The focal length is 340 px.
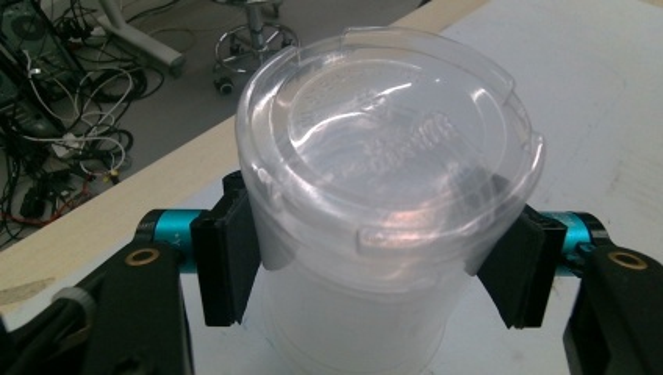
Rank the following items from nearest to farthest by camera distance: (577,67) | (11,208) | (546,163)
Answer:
1. (546,163)
2. (577,67)
3. (11,208)

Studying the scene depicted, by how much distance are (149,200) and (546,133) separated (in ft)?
1.241

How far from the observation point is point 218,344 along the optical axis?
0.217 metres

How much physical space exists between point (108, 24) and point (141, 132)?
645mm

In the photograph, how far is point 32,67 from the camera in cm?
110.1

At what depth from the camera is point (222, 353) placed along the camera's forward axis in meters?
0.214

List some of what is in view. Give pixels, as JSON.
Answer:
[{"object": "clear lid", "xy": [387, 149]}]

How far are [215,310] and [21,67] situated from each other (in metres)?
1.449

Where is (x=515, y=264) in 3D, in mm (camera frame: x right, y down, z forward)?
(46, 19, 85)

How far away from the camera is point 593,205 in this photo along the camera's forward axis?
11.13 inches

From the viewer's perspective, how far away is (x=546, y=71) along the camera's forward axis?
1.265 ft

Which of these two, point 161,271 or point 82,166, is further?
point 82,166

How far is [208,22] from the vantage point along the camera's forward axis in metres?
1.606

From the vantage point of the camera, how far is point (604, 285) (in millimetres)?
62

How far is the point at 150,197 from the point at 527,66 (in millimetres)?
425

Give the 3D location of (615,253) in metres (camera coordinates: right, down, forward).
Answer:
(0.059, 0.014, 0.070)

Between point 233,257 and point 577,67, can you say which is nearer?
point 233,257

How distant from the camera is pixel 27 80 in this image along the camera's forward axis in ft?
3.515
